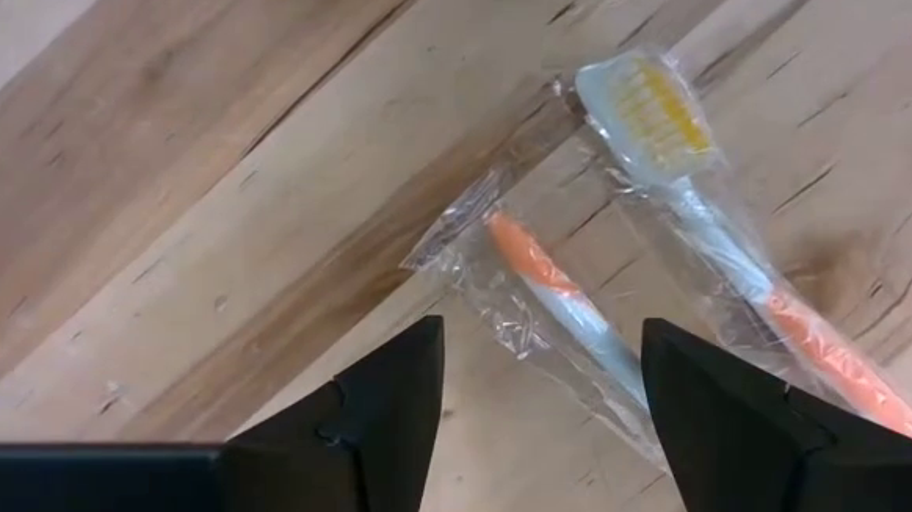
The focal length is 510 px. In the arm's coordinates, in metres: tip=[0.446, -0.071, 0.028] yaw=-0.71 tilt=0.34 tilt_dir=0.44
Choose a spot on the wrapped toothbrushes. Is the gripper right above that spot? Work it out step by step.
Wrapped toothbrushes: pixel (561, 309)
Going straight down, the gripper lands at: (524, 330)
Offset right in the image ≈ 0.008 m
Offset up in the image ≈ 0.006 m
Image right, in the arm's axes = (cos(yaw), sin(yaw)) = (cos(-0.71), sin(-0.71)) = (0.758, -0.652)
Image up, in the arm's axes = (-sin(yaw), cos(yaw)) = (0.652, 0.758)
Move = offset right * image right + offset up * image up = 0.008 * (0.758, -0.652) + 0.006 * (0.652, 0.758) = (0.010, -0.001) m
New position = tip + move = (0.446, -0.071) + (0.010, -0.001) = (0.456, -0.072) m
Length of the move = sqrt(0.010^2 + (-0.001)^2) = 0.010 m
Lined up (within 0.02 m)? 0.010 < 0.02, so yes
